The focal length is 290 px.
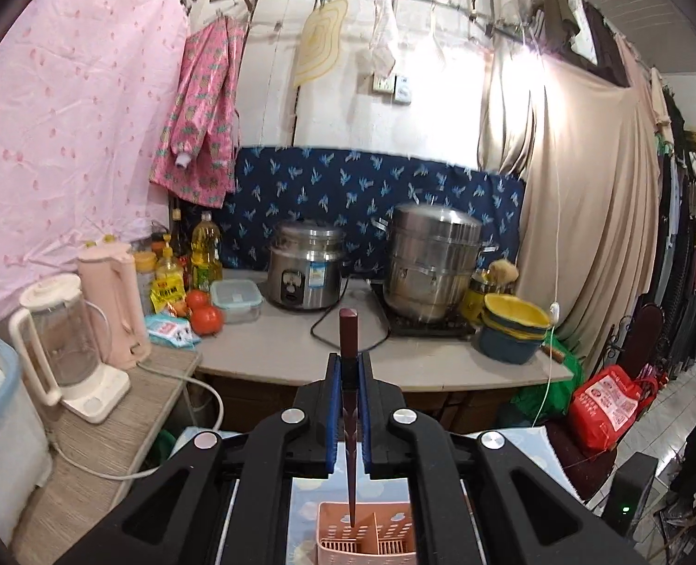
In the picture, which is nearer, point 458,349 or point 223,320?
point 223,320

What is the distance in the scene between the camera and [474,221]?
0.74 m

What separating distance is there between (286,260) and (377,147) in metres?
0.64

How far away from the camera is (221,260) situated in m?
1.14

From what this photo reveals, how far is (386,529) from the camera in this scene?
0.24 m

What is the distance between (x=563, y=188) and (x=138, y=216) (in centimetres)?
158.4

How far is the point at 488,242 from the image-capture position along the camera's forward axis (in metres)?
1.05

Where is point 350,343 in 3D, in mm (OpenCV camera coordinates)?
(1, 24, 112)

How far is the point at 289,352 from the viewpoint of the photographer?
2.219 ft

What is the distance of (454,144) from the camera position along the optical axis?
3.587 feet

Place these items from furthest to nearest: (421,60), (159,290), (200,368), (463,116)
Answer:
(463,116), (421,60), (159,290), (200,368)

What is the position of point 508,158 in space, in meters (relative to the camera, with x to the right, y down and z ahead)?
(0.677, -0.528, 0.987)

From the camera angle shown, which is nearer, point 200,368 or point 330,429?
point 330,429

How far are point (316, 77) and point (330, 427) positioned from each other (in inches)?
39.24

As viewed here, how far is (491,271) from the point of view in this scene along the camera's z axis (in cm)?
93.4

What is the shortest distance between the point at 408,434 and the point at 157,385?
1.833ft

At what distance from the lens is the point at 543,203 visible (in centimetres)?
88.8
